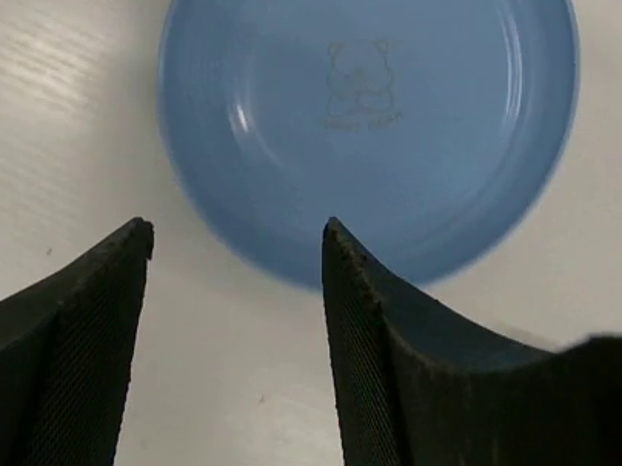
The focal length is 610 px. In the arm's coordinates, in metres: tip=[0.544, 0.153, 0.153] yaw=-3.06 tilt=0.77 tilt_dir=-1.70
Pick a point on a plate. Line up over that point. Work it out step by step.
Plate: pixel (371, 69)
Spot straight below the gripper: (187, 160)
Error right in the image ≈ 0.089 m
Error up in the image ≈ 0.042 m
Image right, in the arm's axes = (cos(yaw), sin(yaw)) = (cos(-3.06), sin(-3.06)) = (-0.997, -0.082)
Image up, in the arm's axes = (-sin(yaw), cos(yaw)) = (0.082, -0.997)
Move = error right × image right + error up × image up = 0.089 × (-0.997, -0.082) + 0.042 × (0.082, -0.997) = (-0.085, -0.049) m
Target = tip + move = (0.544, 0.153) + (-0.085, -0.049) = (0.459, 0.104) m
Length of the move = √((-0.085)² + (-0.049)²) = 0.098 m
Lined up before the move (within 0.02 m)? 0.098 ≥ 0.02, so no
